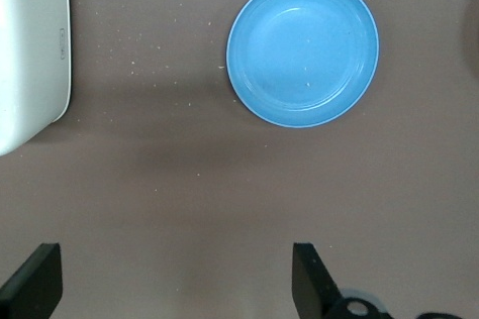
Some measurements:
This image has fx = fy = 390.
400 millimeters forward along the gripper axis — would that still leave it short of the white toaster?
no
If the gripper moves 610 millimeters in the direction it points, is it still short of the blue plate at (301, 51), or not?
no
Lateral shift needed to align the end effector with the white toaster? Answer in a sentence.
Taken left-right from the claw, the white toaster is located 164 millimeters left.
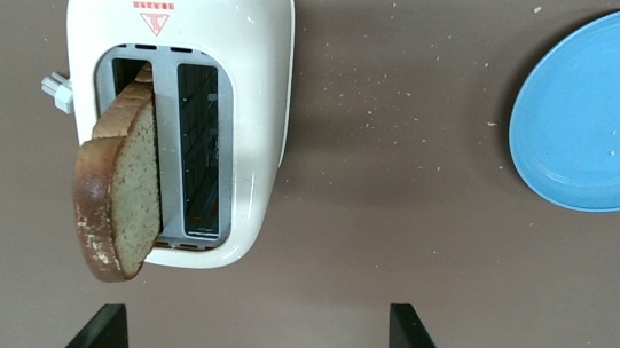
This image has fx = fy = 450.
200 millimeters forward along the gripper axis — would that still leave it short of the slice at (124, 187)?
no
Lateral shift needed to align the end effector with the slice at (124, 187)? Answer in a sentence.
Taken left-right from the claw, the slice at (124, 187) is located 81 millimeters left.
